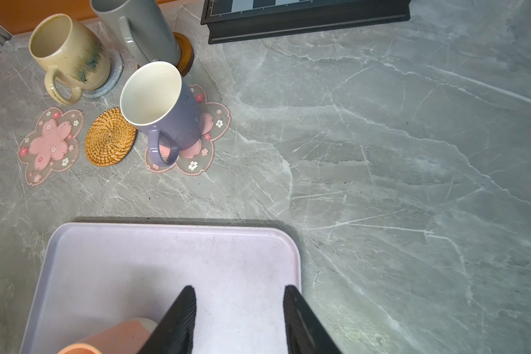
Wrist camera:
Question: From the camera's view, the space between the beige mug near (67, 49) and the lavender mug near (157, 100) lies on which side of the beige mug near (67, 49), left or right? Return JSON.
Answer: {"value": "right"}

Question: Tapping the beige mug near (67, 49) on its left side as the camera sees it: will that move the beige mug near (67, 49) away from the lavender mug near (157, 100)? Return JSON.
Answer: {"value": "no"}

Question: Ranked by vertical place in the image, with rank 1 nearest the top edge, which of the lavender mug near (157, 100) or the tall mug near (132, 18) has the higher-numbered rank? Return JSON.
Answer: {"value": "the lavender mug"}

